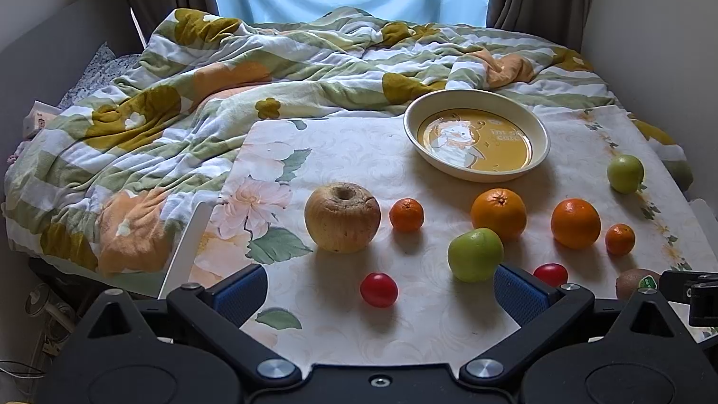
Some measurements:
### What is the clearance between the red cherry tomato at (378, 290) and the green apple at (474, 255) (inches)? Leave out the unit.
2

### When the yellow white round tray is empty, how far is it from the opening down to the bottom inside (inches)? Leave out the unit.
1

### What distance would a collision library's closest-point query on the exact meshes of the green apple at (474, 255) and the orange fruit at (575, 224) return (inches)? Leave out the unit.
3

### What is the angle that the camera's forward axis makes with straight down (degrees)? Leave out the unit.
44

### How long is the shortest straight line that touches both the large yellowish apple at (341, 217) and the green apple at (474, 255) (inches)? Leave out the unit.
3

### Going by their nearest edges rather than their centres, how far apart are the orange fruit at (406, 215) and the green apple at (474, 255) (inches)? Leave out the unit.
2

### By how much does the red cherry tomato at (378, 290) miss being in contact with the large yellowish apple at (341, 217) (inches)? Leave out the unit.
1

